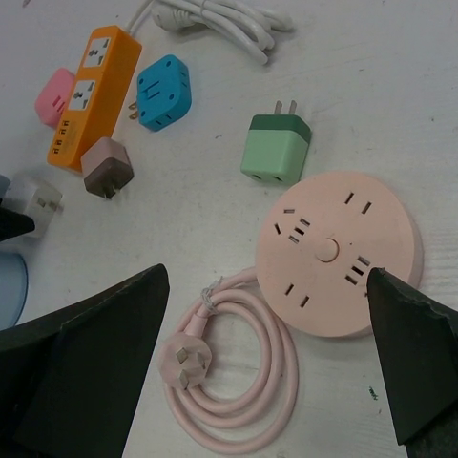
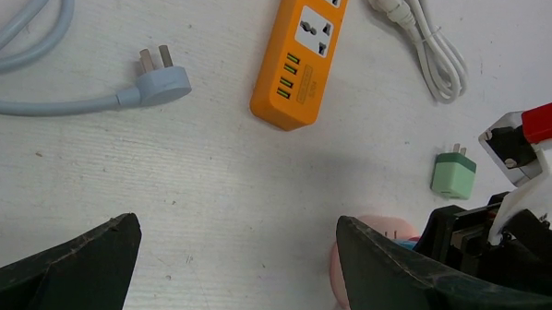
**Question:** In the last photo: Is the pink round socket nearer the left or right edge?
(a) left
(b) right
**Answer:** b

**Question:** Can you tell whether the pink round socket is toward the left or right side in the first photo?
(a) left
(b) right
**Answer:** b

